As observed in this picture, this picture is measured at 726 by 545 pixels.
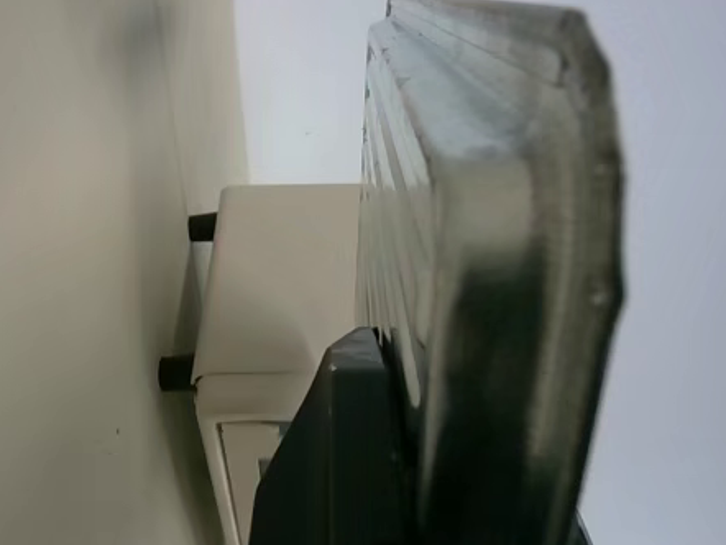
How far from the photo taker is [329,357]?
0.078 m

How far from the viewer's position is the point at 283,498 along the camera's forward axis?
63 mm

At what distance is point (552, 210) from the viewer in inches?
2.28

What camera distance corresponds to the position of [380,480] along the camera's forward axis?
0.204ft

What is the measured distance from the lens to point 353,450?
6.4cm

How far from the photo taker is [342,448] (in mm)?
64

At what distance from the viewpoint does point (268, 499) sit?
6.3cm

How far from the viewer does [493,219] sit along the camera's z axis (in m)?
0.059
